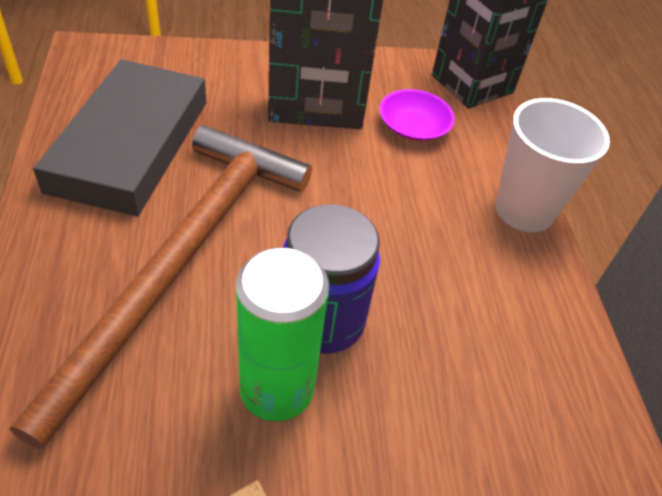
Let me know the depth of the jar at column 343, row 265. approximately 42.8cm
Could you figure out which of the box at column 122, row 138 and the hammer at column 155, row 278 is farther away? the box
is the bowl at column 417, row 114 nearer to camera compared to pixel column 516, row 392
Write 1 for yes and 0 for no. 0
How far away does pixel column 488, row 52 sit from the point where this was shot? approximately 66.2cm
100cm: is pixel column 168, row 143 farther than that from the camera? Write 1 for yes and 0 for no. 0
Pixel column 299, row 205 is further than pixel column 511, row 399 by how much? approximately 11.0cm
Could you work out the distance between the hammer at column 155, row 278 and pixel column 488, row 52? approximately 40.0cm
Report the depth value at pixel column 23, row 199. approximately 57.6cm
